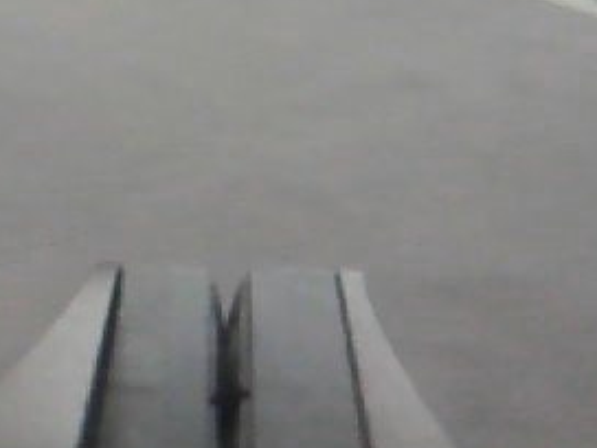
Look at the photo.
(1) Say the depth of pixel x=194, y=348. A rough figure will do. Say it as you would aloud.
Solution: Four inches.
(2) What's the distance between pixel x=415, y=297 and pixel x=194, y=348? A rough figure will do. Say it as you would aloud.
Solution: Thirteen inches.
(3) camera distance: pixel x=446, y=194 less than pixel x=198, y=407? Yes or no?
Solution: No.
